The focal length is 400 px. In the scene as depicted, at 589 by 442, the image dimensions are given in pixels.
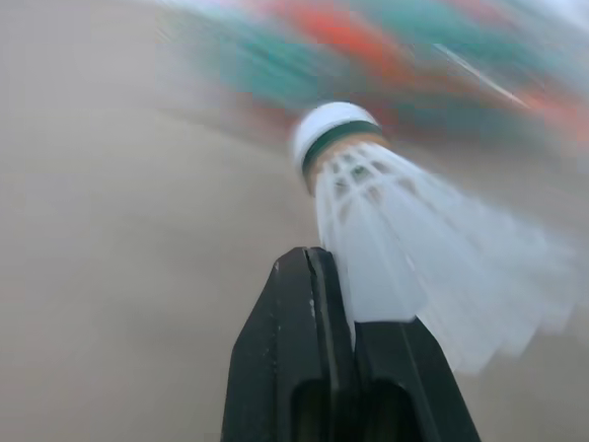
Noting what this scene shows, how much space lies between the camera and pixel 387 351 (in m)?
0.061

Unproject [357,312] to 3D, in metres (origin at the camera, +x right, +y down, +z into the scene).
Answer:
(0.010, 0.015, 0.066)

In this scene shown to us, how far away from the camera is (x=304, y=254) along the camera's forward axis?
7.6 centimetres

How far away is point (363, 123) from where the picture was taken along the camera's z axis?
4.37 inches

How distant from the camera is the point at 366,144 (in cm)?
10.7

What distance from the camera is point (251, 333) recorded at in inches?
2.50

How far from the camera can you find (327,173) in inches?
3.99

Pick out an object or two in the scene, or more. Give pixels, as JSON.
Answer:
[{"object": "white feathery shuttlecock", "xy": [407, 252]}]

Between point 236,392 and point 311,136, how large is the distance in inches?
2.82

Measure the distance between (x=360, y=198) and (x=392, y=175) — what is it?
1.6 cm

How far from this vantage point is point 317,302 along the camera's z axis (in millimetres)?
67

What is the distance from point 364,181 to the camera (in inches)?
3.82

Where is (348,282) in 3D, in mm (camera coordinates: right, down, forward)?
(9, 11, 71)
